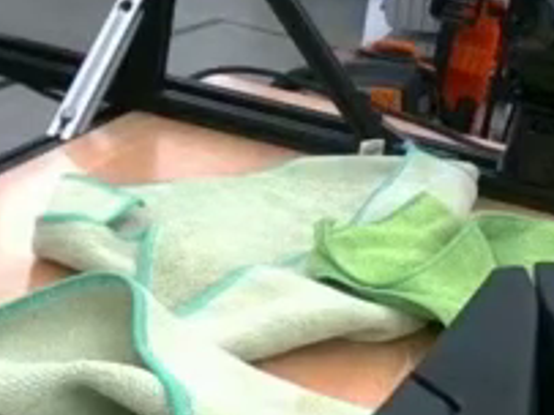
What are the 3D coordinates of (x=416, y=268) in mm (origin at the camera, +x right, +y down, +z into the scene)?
(83, 36, 515)

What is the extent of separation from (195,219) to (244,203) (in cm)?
5.1

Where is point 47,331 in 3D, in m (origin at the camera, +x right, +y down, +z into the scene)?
(-0.101, 0.055, 0.430)

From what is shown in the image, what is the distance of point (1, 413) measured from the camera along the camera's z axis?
14.34 inches

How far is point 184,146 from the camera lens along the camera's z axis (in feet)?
2.45

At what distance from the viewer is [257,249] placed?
1.837 feet

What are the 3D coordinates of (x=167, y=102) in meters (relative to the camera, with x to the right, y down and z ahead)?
(-0.093, -0.095, 0.814)

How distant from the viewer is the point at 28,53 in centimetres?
85.9

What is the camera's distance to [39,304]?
435mm

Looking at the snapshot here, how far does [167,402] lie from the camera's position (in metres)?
0.34

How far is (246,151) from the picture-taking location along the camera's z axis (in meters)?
0.76

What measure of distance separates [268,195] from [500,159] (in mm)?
228

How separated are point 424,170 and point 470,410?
2.053 ft

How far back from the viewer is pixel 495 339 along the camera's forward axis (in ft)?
0.27

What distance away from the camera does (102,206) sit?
1.881ft

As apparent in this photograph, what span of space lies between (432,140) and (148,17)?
0.27 metres
